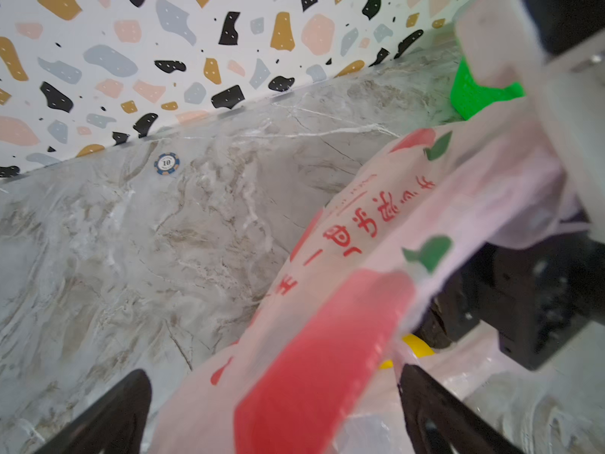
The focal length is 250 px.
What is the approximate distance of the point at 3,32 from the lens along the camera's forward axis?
271 millimetres

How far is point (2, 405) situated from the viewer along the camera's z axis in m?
0.244

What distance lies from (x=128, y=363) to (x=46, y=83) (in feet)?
1.210

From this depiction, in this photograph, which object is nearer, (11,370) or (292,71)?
(11,370)

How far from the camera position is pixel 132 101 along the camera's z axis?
38.7 cm

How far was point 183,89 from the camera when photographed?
0.406 m

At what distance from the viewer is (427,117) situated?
0.432 m

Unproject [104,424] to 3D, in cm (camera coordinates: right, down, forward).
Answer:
(-5.3, 5.0, 6.0)

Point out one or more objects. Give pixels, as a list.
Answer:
- plastic bag (369, 220)

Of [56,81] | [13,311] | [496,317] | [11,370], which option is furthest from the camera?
[56,81]

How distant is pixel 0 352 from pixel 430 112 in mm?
674

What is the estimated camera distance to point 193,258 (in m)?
0.325

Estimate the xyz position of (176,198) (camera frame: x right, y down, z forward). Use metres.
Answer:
(-0.190, -0.040, 0.363)

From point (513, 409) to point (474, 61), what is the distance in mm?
315

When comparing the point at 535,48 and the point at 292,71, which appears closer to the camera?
the point at 535,48

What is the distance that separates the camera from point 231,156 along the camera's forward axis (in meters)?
0.398

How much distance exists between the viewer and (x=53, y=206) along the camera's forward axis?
353mm

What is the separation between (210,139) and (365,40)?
0.316m
